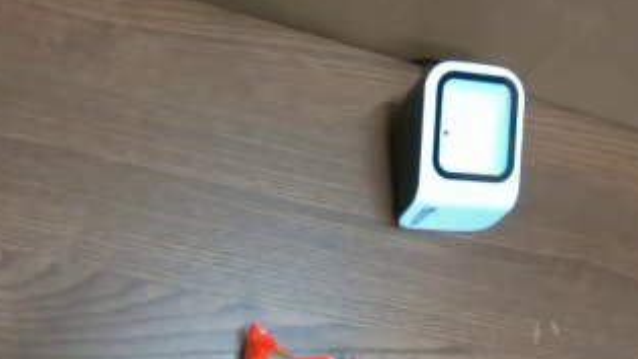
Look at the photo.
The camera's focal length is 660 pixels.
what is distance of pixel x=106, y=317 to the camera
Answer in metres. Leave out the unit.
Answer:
0.468
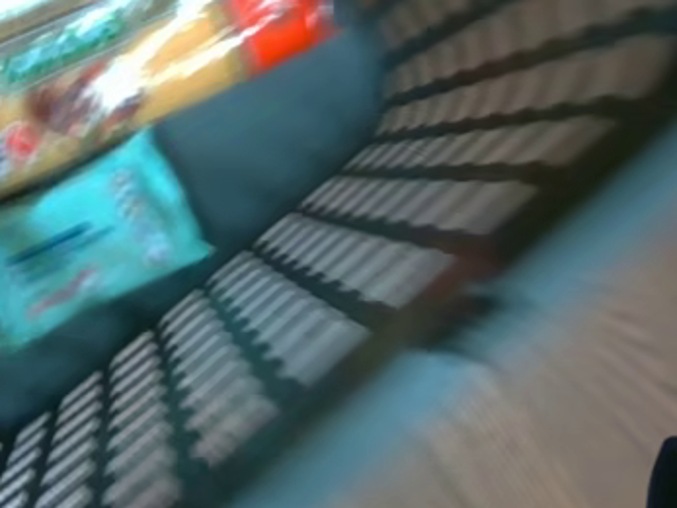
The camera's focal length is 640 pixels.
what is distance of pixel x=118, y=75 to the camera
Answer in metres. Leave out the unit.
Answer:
0.334
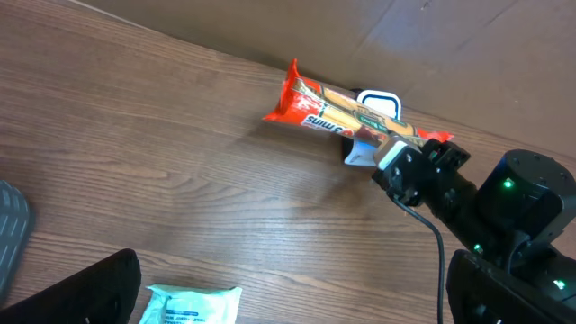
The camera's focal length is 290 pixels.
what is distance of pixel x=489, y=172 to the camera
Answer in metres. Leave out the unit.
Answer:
0.655
